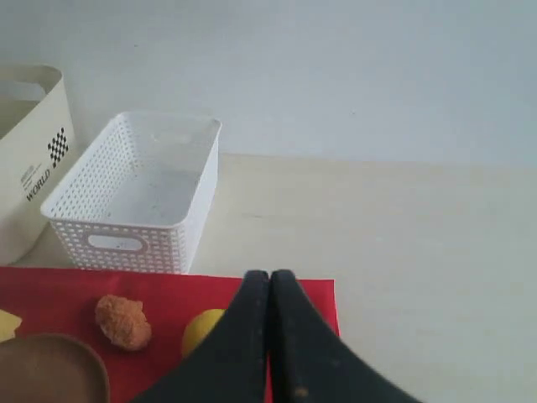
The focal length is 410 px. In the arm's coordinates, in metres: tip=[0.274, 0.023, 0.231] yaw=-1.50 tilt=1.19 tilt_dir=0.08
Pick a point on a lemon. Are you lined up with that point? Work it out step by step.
Lemon: pixel (200, 327)
Where the gripper would land if lowered straight down: below the picture
Gap right in the picture ≈ -0.057 m
Gap up in the picture ≈ 0.111 m
Picture right, in the arm's axes = (cos(yaw), sin(yaw)) = (cos(-1.50), sin(-1.50)) = (0.071, -0.997)
Picture up, in the arm's axes = (-sin(yaw), cos(yaw)) = (0.997, 0.071)
Move = gap right × picture right + gap up × picture up = -0.057 × (0.071, -0.997) + 0.111 × (0.997, 0.071) = (0.107, 0.065) m
New position = tip + move = (0.274, 0.023) + (0.107, 0.065) = (0.381, 0.088) m
Distance to move = √(0.107² + 0.065²) = 0.125 m
Lined up (within 0.02 m)? 0.125 ≥ 0.02, so no
